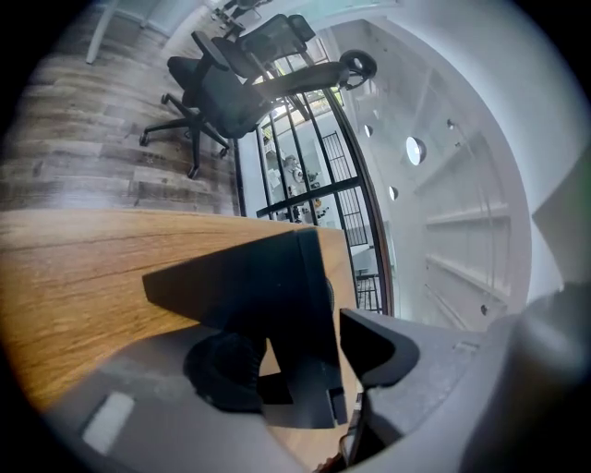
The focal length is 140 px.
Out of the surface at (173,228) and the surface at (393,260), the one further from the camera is the surface at (393,260).
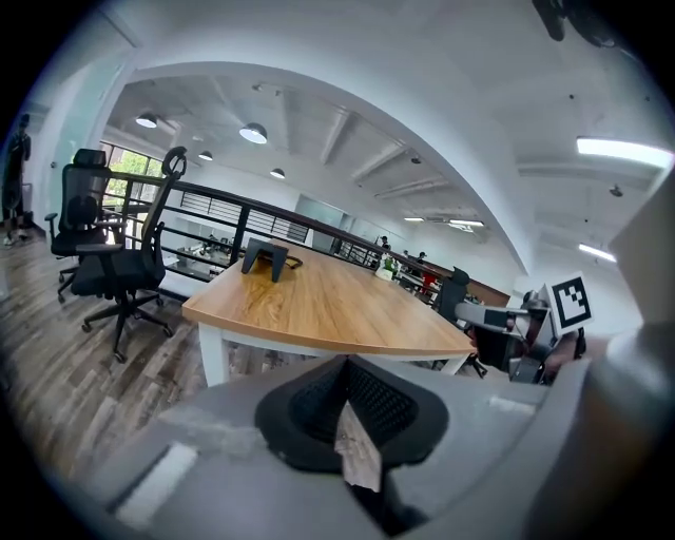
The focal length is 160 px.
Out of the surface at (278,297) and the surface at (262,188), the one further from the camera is the surface at (262,188).
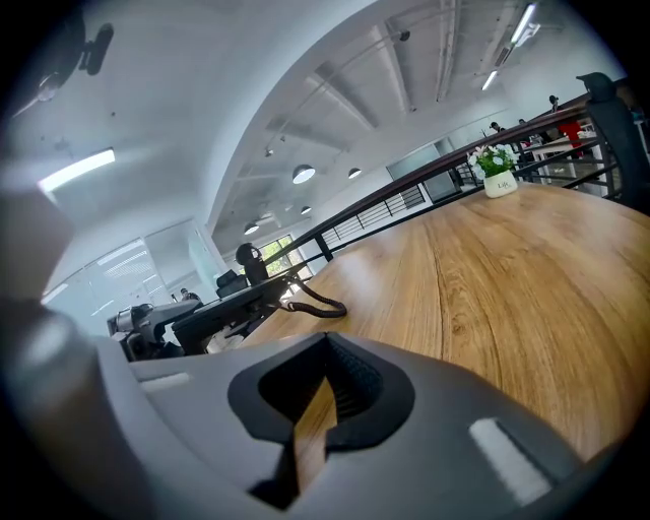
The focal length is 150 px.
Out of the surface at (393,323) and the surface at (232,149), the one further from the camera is the surface at (232,149).
